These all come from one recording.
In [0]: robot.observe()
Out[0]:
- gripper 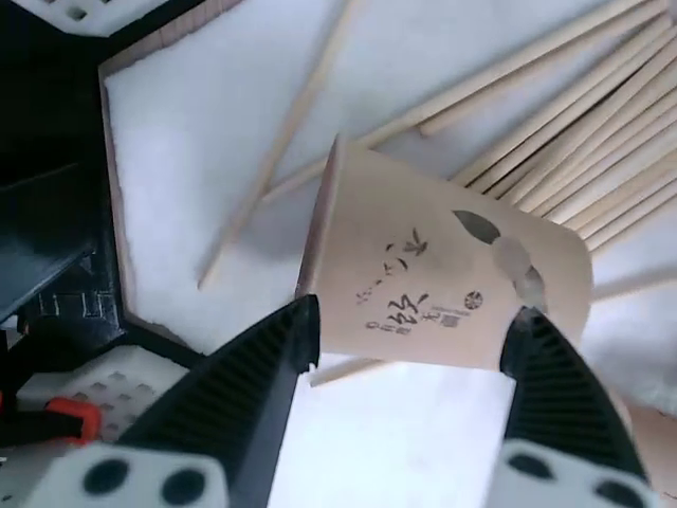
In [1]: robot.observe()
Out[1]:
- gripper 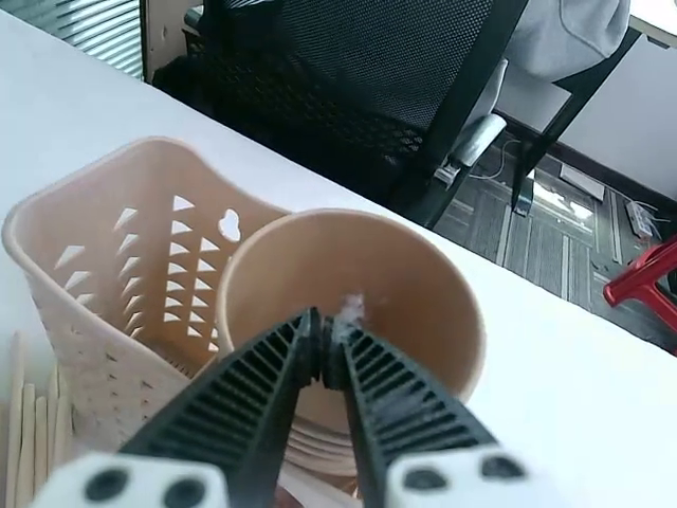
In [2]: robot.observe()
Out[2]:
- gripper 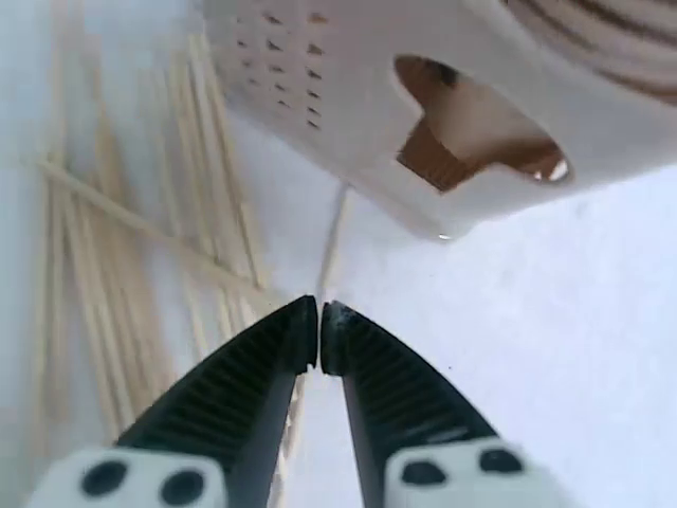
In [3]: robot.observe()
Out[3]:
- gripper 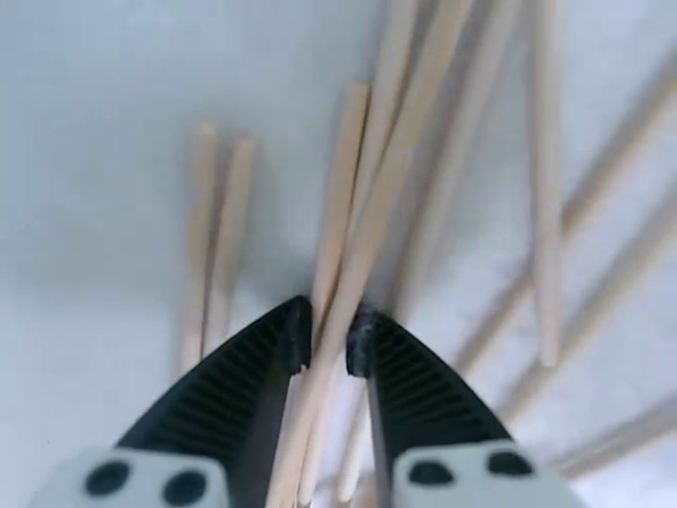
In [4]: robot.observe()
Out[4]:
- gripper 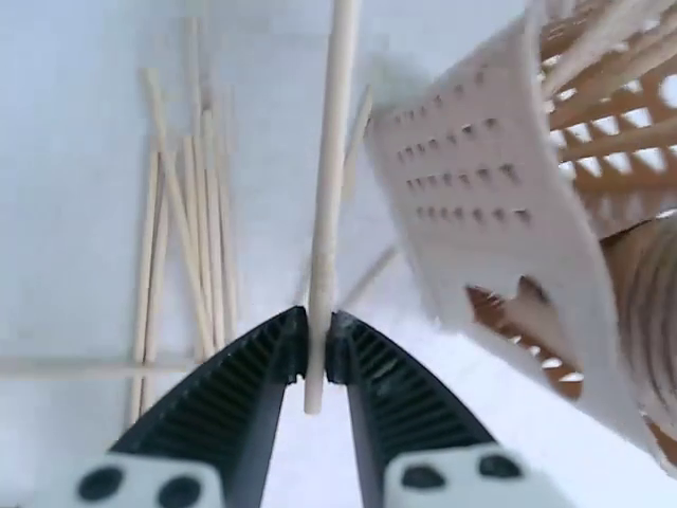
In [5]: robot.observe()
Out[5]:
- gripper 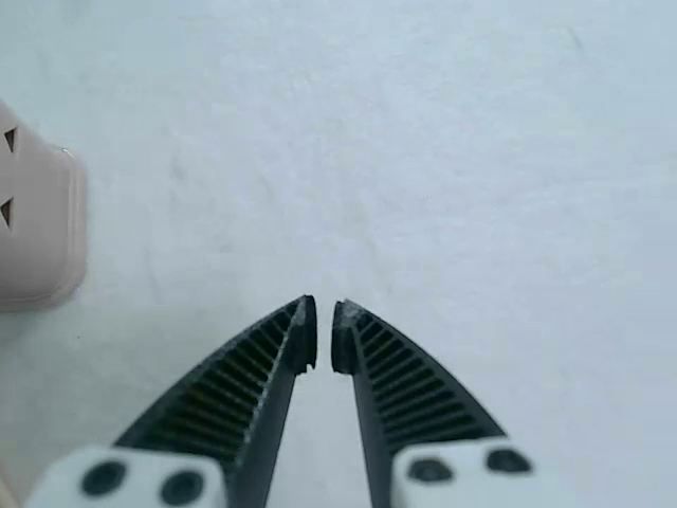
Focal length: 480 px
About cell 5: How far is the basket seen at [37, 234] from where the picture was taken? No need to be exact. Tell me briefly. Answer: Roughly 17 centimetres.
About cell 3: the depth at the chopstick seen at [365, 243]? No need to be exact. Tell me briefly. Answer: Close to 12 centimetres.
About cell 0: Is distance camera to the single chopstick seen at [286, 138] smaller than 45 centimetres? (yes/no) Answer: Yes.
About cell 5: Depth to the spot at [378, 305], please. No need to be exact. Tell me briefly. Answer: Approximately 20 centimetres.
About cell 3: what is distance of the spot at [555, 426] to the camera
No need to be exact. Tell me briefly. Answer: About 14 centimetres from the camera.
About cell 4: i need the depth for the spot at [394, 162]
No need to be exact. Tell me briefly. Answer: Estimated at 25 centimetres.
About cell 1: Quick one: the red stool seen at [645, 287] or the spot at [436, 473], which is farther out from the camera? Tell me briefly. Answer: the red stool seen at [645, 287]
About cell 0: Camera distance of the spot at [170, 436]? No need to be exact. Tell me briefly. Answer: The spot at [170, 436] sits about 8 centimetres away.
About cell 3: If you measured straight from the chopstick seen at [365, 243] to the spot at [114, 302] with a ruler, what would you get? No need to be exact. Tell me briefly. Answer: Looks like 7 centimetres.
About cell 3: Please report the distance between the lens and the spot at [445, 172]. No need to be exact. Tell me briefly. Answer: Maybe 11 centimetres.
